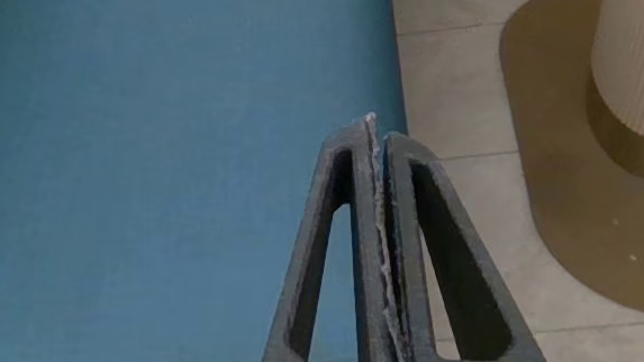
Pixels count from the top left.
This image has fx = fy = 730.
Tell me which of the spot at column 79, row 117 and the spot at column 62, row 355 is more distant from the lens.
It's the spot at column 79, row 117.
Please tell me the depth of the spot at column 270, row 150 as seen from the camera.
Approximately 69.6 cm.
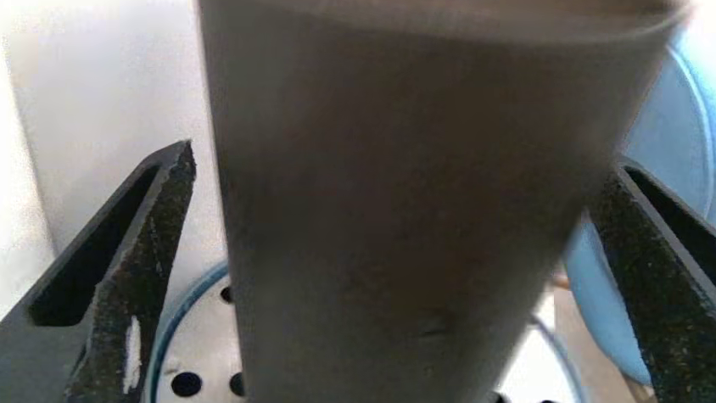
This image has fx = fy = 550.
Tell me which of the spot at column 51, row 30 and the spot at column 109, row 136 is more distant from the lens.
It's the spot at column 109, row 136.
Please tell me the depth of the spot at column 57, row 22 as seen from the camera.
Approximately 10.1 cm.
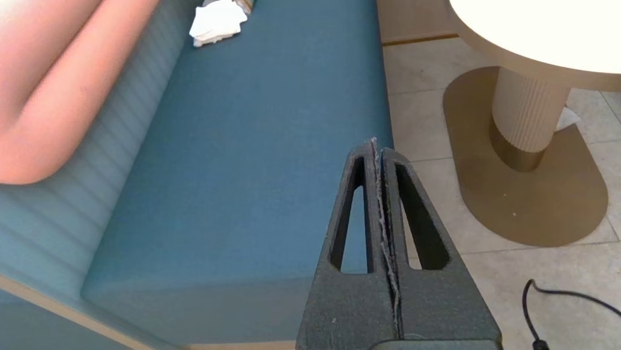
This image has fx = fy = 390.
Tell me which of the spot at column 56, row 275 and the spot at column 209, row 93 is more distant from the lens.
It's the spot at column 209, row 93.
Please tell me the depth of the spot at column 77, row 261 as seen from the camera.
Approximately 63.6 cm.
